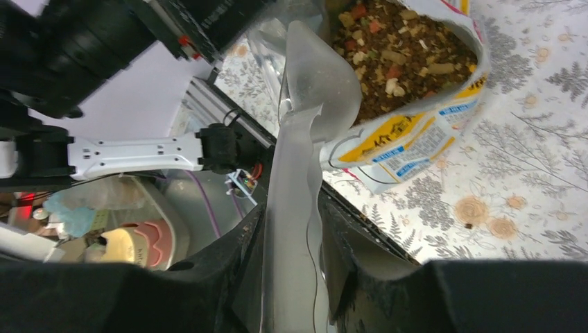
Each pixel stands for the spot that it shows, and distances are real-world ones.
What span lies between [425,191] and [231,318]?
1.476ft

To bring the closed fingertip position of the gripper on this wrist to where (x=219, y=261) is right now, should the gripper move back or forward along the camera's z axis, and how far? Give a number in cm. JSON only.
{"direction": "back", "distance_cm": 7.5}

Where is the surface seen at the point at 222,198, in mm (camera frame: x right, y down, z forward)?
(-178, 68, 721)

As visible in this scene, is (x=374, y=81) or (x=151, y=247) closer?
(x=374, y=81)

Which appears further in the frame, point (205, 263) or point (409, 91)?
point (409, 91)

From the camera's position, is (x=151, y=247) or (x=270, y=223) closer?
(x=270, y=223)

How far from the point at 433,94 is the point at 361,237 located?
10.88 inches

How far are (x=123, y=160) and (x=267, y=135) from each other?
0.282 metres

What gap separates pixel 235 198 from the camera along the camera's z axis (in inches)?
27.34

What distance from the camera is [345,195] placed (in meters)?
0.534

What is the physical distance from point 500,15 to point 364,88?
23.4 cm

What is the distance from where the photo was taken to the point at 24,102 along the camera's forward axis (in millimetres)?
224

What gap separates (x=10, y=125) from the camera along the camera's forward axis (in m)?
0.246

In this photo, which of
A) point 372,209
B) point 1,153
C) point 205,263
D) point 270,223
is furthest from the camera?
point 372,209

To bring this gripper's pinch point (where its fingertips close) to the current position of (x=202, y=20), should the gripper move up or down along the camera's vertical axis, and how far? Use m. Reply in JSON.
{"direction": "up", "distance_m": 0.122}

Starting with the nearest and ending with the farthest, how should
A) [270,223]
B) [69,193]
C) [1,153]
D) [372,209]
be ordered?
[270,223]
[1,153]
[372,209]
[69,193]

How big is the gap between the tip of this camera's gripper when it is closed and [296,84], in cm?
6.9

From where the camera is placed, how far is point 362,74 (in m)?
0.358

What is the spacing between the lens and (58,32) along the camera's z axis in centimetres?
20.8

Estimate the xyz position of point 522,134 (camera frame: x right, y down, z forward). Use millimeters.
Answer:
(295, -46, 388)

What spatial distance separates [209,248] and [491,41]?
48.0 centimetres

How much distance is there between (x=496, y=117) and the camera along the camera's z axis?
0.405 m

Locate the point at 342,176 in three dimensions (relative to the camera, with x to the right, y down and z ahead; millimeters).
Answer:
(82, 12, 538)

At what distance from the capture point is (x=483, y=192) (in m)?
0.413

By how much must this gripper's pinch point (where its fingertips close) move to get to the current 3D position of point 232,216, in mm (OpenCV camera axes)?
(-149, 91, 551)

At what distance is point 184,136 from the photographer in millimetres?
524

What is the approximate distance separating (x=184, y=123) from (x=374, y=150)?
2.196 ft
